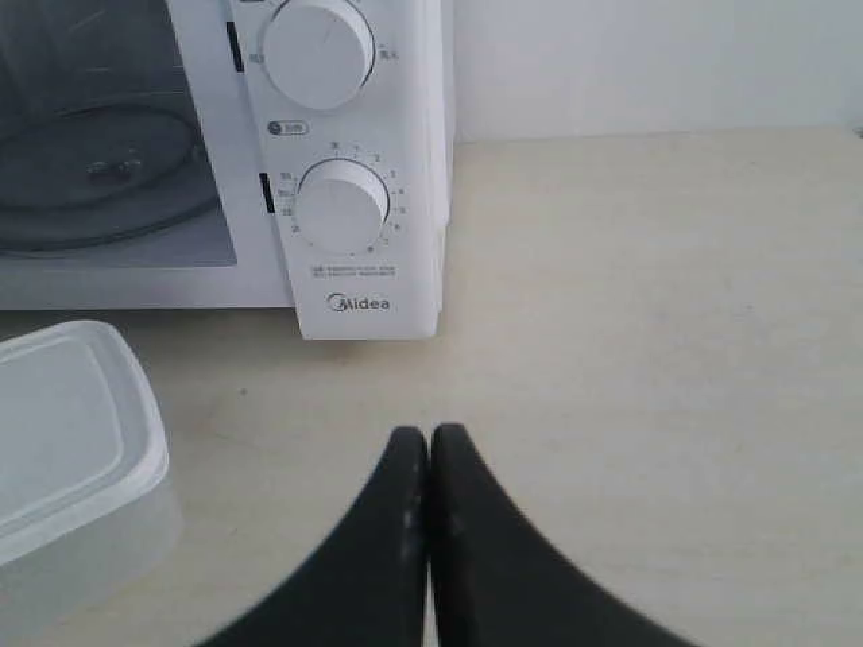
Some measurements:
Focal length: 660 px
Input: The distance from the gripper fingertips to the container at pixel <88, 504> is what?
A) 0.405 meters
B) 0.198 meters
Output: B
